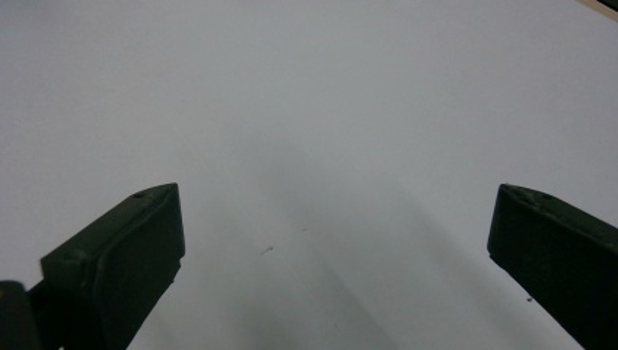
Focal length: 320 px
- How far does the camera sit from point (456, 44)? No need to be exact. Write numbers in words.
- Nine inches.
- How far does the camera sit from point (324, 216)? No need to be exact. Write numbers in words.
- Six inches.
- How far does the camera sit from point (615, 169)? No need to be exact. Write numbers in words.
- Eight inches.
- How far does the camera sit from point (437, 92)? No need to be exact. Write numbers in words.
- Eight inches.
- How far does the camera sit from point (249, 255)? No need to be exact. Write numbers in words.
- Five inches.
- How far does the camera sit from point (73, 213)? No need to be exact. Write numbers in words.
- Five inches.
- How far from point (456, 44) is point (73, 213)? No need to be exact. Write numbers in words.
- Ten inches.
